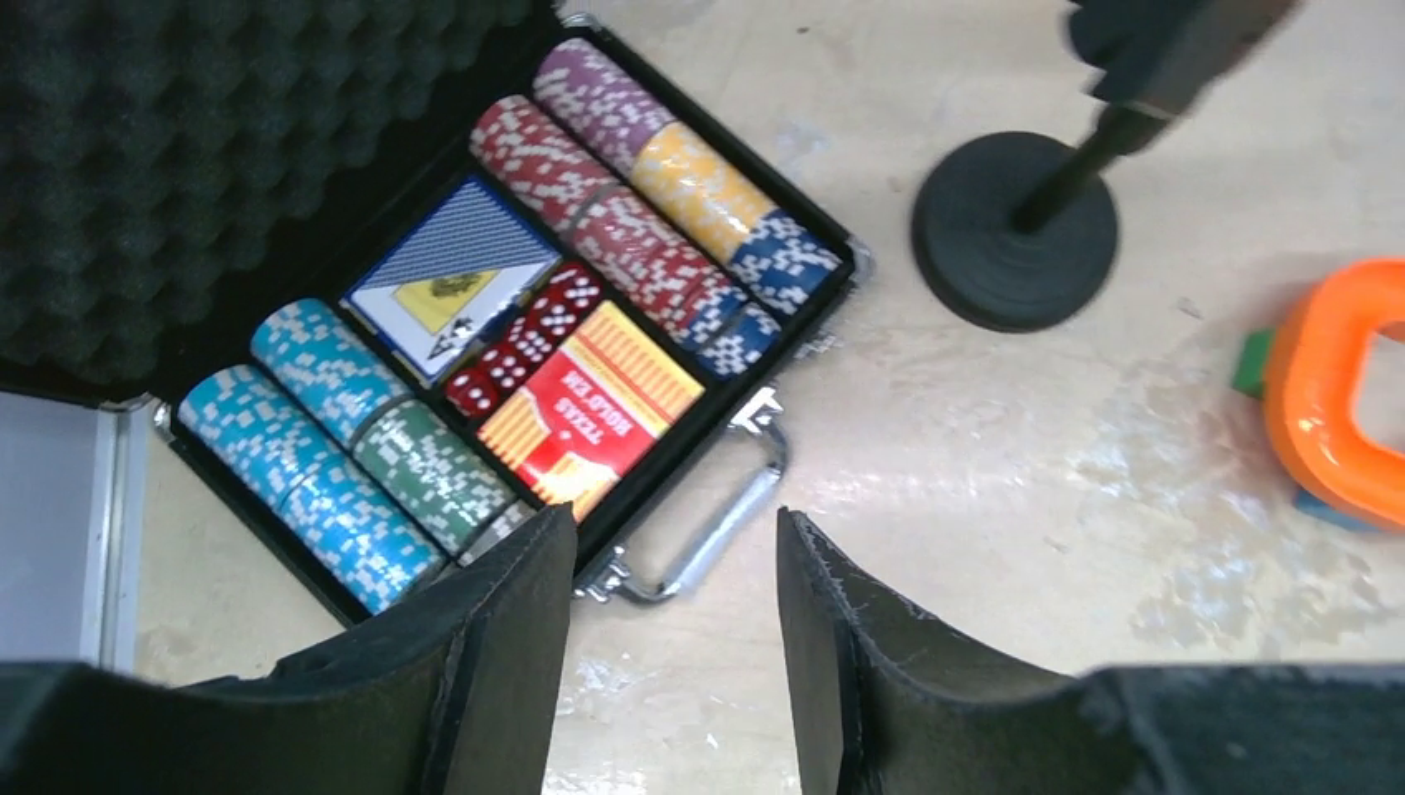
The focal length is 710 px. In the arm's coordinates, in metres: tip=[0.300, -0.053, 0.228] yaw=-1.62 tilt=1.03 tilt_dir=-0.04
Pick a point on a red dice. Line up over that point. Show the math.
Red dice: pixel (529, 340)
Going straight down, the gripper lands at: (698, 531)
Offset right in the image ≈ -0.083 m
Offset up in the image ≈ 0.090 m
Image right, in the arm's axes = (cos(yaw), sin(yaw)) = (cos(-1.62), sin(-1.62)) = (-0.049, -0.999)
Image up, in the arm's axes = (-sin(yaw), cos(yaw)) = (0.999, -0.049)
Move = offset right × image right + offset up × image up = -0.083 × (-0.049, -0.999) + 0.090 × (0.999, -0.049) = (0.094, 0.079) m
Goal = tip + move = (0.300, -0.053) + (0.094, 0.079) = (0.394, 0.026) m
Length of the move = √(0.094² + 0.079²) = 0.123 m
Already lined up (within 0.02 m)? 0.123 ≥ 0.02, so no
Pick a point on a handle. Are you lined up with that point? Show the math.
Handle: pixel (724, 512)
Going straight down, the gripper lands at: (698, 531)
Offset right in the image ≈ 0.013 m
Offset up in the image ≈ 0.009 m
Image right, in the arm's axes = (cos(yaw), sin(yaw)) = (cos(-1.62), sin(-1.62)) = (-0.049, -0.999)
Image up, in the arm's axes = (-sin(yaw), cos(yaw)) = (0.999, -0.049)
Move = offset right × image right + offset up × image up = 0.013 × (-0.049, -0.999) + 0.009 × (0.999, -0.049) = (0.008, -0.013) m
Goal = tip + move = (0.300, -0.053) + (0.008, -0.013) = (0.308, -0.066) m
Length of the move = √(0.008² + (-0.013)²) = 0.015 m
Lined up (within 0.02 m)? 0.015 < 0.02, so yes
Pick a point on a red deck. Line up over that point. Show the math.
Red deck: pixel (589, 416)
Going straight down, the gripper lands at: (698, 531)
Offset right in the image ≈ -0.053 m
Offset up in the image ≈ 0.053 m
Image right, in the arm's axes = (cos(yaw), sin(yaw)) = (cos(-1.62), sin(-1.62)) = (-0.049, -0.999)
Image up, in the arm's axes = (-sin(yaw), cos(yaw)) = (0.999, -0.049)
Move = offset right × image right + offset up × image up = -0.053 × (-0.049, -0.999) + 0.053 × (0.999, -0.049) = (0.056, 0.050) m
Goal = tip + move = (0.300, -0.053) + (0.056, 0.050) = (0.356, -0.003) m
Length of the move = √(0.056² + 0.050²) = 0.075 m
Already lined up (within 0.02 m)? 0.075 ≥ 0.02, so no
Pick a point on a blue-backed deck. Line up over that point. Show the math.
Blue-backed deck: pixel (446, 282)
Going straight down, the gripper lands at: (698, 531)
Offset right in the image ≈ -0.126 m
Offset up in the image ≈ 0.120 m
Image right, in the arm's axes = (cos(yaw), sin(yaw)) = (cos(-1.62), sin(-1.62)) = (-0.049, -0.999)
Image up, in the arm's axes = (-sin(yaw), cos(yaw)) = (0.999, -0.049)
Move = offset right × image right + offset up × image up = -0.126 × (-0.049, -0.999) + 0.120 × (0.999, -0.049) = (0.126, 0.120) m
Goal = tip + move = (0.300, -0.053) + (0.126, 0.120) = (0.426, 0.067) m
Length of the move = √(0.126² + 0.120²) = 0.174 m
Already lined up (within 0.02 m)? 0.174 ≥ 0.02, so no
